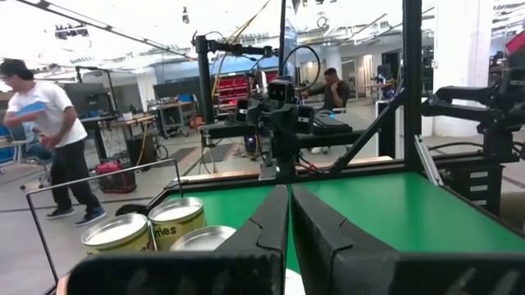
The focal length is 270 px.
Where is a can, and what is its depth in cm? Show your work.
Position in the image: (177, 217)
Edge pixels: (153, 229), (204, 216)
Span in the image = √((204 - 153)² + (229 - 216)²) = 53 px
True span ≈ 6.1 cm
Depth = focal length · true span / span in the image = 270 · 6.1 / 53 = 31.1 cm
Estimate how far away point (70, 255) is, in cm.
216.4
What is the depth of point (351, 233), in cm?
6.6
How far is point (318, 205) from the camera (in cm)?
8.4
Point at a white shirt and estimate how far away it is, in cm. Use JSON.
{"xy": [46, 93], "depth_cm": 243.4}
